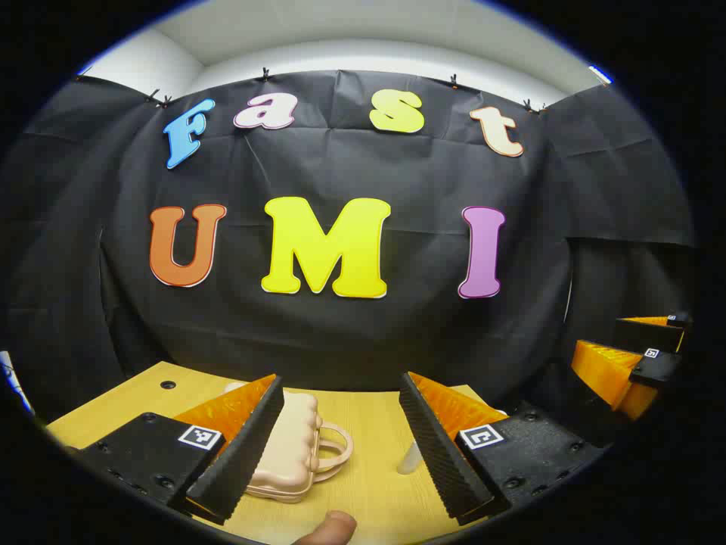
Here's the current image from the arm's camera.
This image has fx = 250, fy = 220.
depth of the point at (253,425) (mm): 74
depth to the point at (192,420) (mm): 62
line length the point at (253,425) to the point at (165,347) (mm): 784
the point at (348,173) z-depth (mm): 585
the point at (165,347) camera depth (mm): 548
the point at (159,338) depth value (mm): 541
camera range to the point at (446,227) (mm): 599
